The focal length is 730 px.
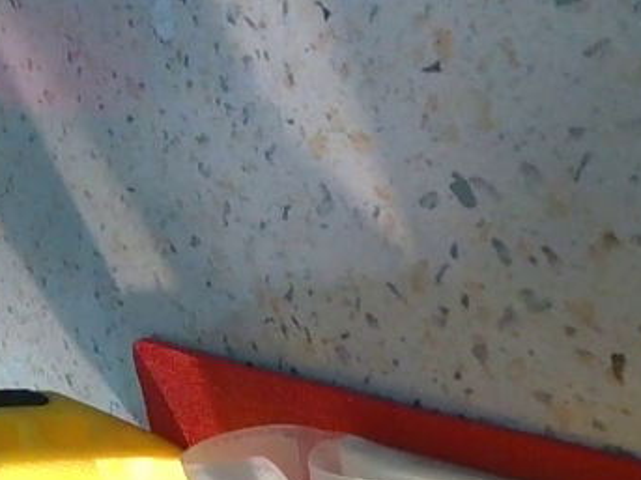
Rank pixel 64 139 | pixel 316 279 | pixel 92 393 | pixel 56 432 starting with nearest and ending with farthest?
pixel 316 279 → pixel 56 432 → pixel 64 139 → pixel 92 393

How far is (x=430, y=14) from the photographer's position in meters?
0.09

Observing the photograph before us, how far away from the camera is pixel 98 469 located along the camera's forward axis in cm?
15.2

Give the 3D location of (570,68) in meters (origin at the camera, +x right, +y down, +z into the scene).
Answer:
(0.028, -0.019, 0.080)

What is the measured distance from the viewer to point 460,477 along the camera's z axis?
0.10 meters

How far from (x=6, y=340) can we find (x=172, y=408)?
0.11 metres

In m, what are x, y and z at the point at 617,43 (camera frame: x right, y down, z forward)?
(0.031, -0.020, 0.076)

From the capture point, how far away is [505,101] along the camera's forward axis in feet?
0.29

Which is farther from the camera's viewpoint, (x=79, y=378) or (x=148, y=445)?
(x=79, y=378)

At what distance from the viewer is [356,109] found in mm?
107

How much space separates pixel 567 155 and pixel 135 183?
0.335 feet

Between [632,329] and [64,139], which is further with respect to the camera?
[64,139]

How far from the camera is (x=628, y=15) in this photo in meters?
0.07

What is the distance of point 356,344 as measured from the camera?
0.12 metres

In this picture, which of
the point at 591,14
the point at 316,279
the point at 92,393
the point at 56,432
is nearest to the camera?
the point at 591,14

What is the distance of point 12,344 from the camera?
24.3 cm

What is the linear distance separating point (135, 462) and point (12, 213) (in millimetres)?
94

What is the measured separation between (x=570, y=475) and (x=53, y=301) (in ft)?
0.53

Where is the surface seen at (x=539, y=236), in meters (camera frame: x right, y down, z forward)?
(0.026, 0.000, 0.087)

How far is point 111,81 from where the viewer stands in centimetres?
15.8

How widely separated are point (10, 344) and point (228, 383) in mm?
130

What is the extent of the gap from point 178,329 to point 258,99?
59 millimetres

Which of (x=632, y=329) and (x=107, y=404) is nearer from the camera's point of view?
(x=632, y=329)
